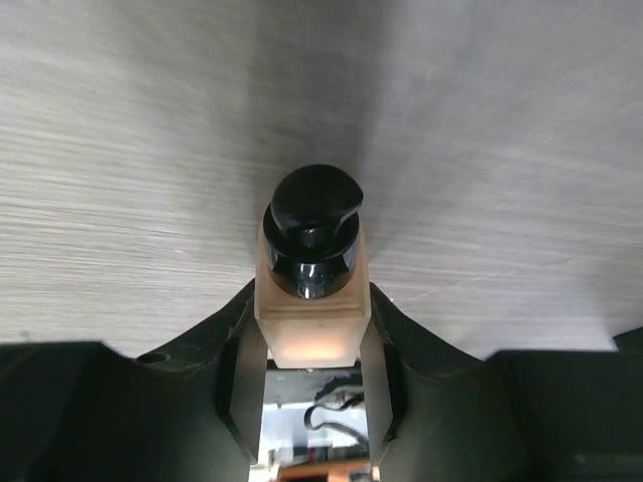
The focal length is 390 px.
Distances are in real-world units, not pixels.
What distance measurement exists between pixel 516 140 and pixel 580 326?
22.5cm

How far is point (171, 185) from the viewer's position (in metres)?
0.112

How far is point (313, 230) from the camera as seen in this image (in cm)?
8.6

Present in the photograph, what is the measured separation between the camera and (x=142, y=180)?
109 mm

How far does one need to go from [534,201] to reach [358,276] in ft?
0.240

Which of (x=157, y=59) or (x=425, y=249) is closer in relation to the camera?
(x=157, y=59)

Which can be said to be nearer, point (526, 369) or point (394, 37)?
point (526, 369)

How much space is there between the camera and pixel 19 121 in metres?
0.089

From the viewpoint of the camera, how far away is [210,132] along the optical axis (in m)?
0.097

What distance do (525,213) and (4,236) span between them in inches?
6.97

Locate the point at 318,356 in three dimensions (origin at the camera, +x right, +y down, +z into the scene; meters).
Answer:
(-0.001, 0.041, 0.139)

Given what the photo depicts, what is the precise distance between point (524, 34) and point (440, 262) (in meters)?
0.101

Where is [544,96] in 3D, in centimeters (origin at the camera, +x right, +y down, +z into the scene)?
(5.6, -3.6, 9.8)

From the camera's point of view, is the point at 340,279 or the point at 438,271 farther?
the point at 438,271

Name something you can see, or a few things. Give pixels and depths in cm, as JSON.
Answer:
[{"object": "peach bottle", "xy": [306, 327], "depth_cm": 11.3}]

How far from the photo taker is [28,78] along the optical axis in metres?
0.081

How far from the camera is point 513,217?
5.67 inches

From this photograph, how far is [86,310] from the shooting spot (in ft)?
0.575
